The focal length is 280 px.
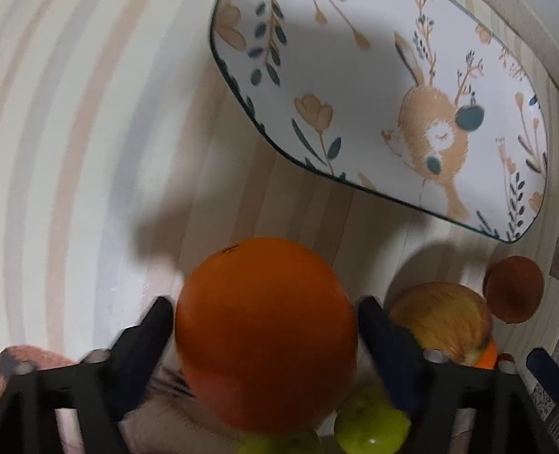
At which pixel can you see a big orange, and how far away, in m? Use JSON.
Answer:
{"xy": [263, 333], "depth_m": 0.081}

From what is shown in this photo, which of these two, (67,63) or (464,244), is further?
(464,244)

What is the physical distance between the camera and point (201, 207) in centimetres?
13.3

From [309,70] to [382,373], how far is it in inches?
5.42

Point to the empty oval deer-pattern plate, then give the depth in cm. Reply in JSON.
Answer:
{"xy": [353, 27], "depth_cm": 12.8}

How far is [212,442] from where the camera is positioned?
155 mm

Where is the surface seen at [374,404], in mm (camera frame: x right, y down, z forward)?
(60, 109, 141)

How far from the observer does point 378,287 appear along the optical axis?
0.160 m

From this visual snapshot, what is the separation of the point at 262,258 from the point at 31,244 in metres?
0.136

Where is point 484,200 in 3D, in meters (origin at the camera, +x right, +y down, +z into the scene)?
(0.147, -0.019, 0.161)

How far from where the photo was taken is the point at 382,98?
137mm

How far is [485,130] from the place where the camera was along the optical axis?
158mm

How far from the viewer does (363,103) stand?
13.5 cm

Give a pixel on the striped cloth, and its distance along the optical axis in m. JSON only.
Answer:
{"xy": [34, 118], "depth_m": 0.104}

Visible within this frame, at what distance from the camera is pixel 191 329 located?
0.086m

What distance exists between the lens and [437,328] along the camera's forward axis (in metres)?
0.115

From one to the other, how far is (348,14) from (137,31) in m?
0.121

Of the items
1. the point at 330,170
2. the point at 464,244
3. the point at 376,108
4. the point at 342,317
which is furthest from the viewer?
the point at 464,244

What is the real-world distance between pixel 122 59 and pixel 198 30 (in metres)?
0.044

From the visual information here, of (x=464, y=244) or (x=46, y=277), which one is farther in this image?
(x=464, y=244)
